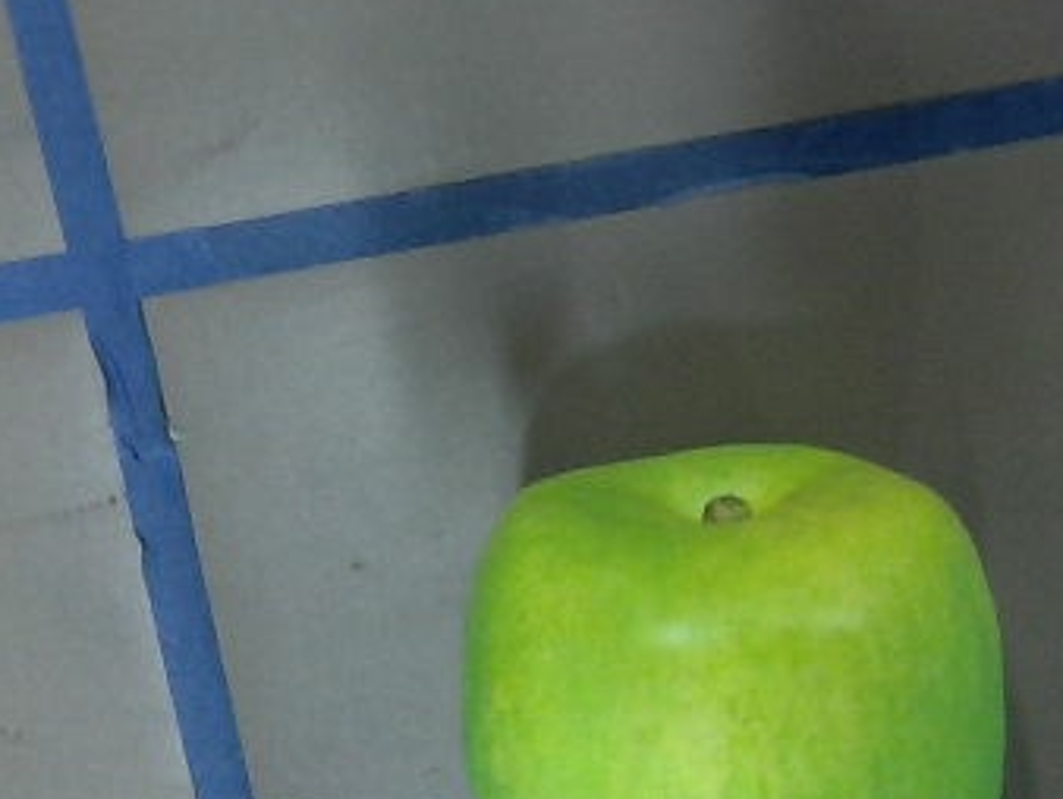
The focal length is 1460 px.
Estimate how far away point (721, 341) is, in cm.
24.9
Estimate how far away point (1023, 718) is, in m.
0.260
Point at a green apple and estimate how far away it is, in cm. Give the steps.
Pixel: (737, 674)
Edges: (467, 721), (1004, 721)
Size in the image = 1004 - 467 = 537 px
True size ≈ 7.4 cm
Depth = focal length × true size / size in the image = 1460 × 7.4 / 537 = 20.1 cm
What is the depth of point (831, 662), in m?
0.187
